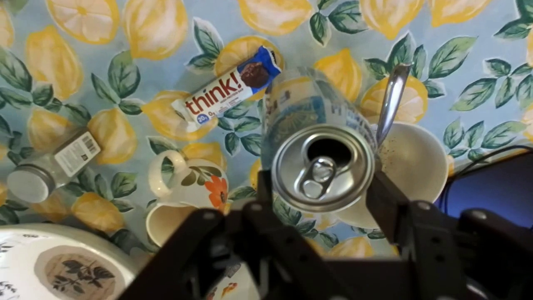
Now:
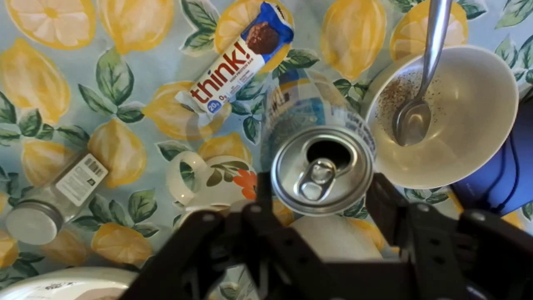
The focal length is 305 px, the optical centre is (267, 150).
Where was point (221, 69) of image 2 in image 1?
[215, 91]
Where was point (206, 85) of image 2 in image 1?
[200, 100]
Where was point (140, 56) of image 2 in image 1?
[149, 63]
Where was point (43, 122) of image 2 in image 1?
[54, 96]
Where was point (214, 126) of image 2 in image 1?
[200, 134]
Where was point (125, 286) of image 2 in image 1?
[95, 250]
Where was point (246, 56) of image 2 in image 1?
[238, 85]
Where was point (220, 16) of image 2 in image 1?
[224, 46]
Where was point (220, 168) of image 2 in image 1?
[196, 170]
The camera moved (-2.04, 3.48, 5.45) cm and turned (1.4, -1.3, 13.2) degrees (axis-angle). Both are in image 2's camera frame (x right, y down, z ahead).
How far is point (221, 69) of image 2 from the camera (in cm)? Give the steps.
Match in image 1: (215, 91)
Lens distortion: small
Without the rotation = (215, 91) rotated by (-1.4, 1.3, -13.2) degrees = (211, 111)
Disparity in y = 111 - 69 = 42 px
Pixels from centre = 111 - 150 = -39 px
Depth = (focal length * move down - pixels from centre * move ahead) / disparity = (305 * 3.48 - (-39) * 5.45) / 42 = (1061.4 - (-212.55)) / 42 = 1273.95 / 42 = 30.3 cm
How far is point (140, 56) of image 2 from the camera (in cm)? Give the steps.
Match in image 1: (149, 63)
Lens distortion: small
Without the rotation = (149, 63) rotated by (-1.4, 1.3, -13.2) degrees = (142, 100)
Disparity in y = 100 - 56 = 44 px
Pixels from centre = 100 - 150 = -50 px
Depth = (focal length * move down - pixels from centre * move ahead) / disparity = (305 * 3.48 - (-50) * 5.45) / 44 = (1061.4 - (-272.5)) / 44 = 1333.9 / 44 = 30.3 cm
